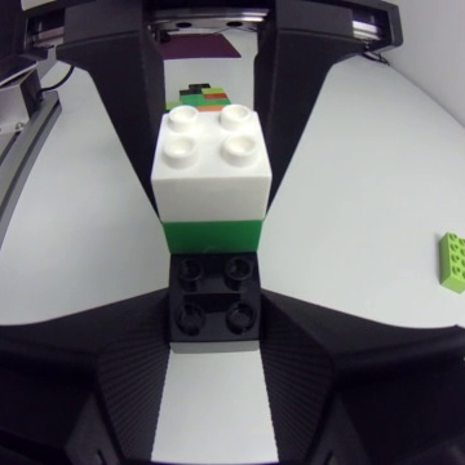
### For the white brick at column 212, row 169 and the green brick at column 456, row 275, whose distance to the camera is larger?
The green brick.

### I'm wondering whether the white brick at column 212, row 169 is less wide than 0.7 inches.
Nope.

